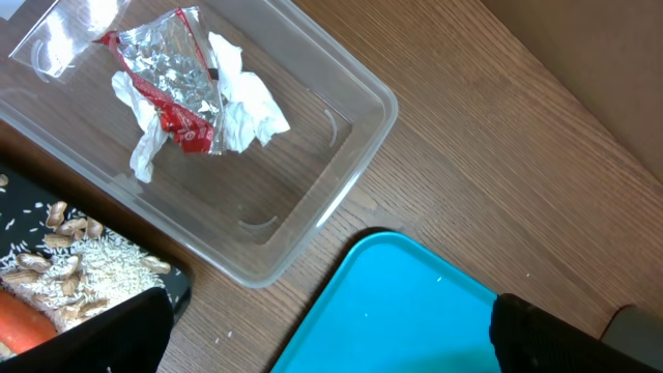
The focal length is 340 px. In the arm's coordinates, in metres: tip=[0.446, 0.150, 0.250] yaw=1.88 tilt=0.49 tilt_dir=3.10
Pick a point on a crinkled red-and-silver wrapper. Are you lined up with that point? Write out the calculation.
Crinkled red-and-silver wrapper: at (162, 51)
Spot straight below the gripper: (286, 220)
Offset right in the image ≈ -0.105 m
Offset up in the image ≈ 0.143 m
Image right, in the arm's axes = (cos(yaw), sin(yaw)) = (cos(1.88), sin(1.88)) = (-0.304, 0.953)
Image up, in the arm's axes = (-sin(yaw), cos(yaw)) = (-0.953, -0.304)
Move = offset right × image right + offset up × image up = -0.105 × (-0.304, 0.953) + 0.143 × (-0.953, -0.304) = (-0.104, -0.144) m
Goal = tip + move = (0.446, 0.150) + (-0.104, -0.144) = (0.342, 0.006) m
Length of the move = √((-0.104)² + (-0.144)²) = 0.178 m
Lined up (within 0.02 m)? 0.178 ≥ 0.02, so no
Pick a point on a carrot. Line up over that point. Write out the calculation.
Carrot: at (26, 326)
Spot straight below the gripper: (286, 220)
Offset right in the image ≈ -0.220 m
Offset up in the image ≈ -0.088 m
Image right, in the arm's axes = (cos(yaw), sin(yaw)) = (cos(1.88), sin(1.88)) = (-0.304, 0.953)
Image up, in the arm's axes = (-sin(yaw), cos(yaw)) = (-0.953, -0.304)
Move = offset right × image right + offset up × image up = -0.220 × (-0.304, 0.953) + (-0.088) × (-0.953, -0.304) = (0.151, -0.183) m
Goal = tip + move = (0.446, 0.150) + (0.151, -0.183) = (0.597, -0.033) m
Length of the move = √(0.151² + (-0.183)²) = 0.237 m
Lined up already (within 0.02 m)? 0.237 ≥ 0.02, so no
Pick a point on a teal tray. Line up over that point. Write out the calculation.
Teal tray: at (397, 319)
Spot straight below the gripper: (286, 220)
Offset right in the image ≈ 0.121 m
Offset up in the image ≈ -0.108 m
Image right, in the arm's axes = (cos(yaw), sin(yaw)) = (cos(1.88), sin(1.88)) = (-0.304, 0.953)
Image up, in the arm's axes = (-sin(yaw), cos(yaw)) = (-0.953, -0.304)
Move = offset right × image right + offset up × image up = 0.121 × (-0.304, 0.953) + (-0.108) × (-0.953, -0.304) = (0.066, 0.148) m
Goal = tip + move = (0.446, 0.150) + (0.066, 0.148) = (0.512, 0.298) m
Length of the move = √(0.066² + 0.148²) = 0.162 m
Lined up already (within 0.02 m)? 0.162 ≥ 0.02, so no
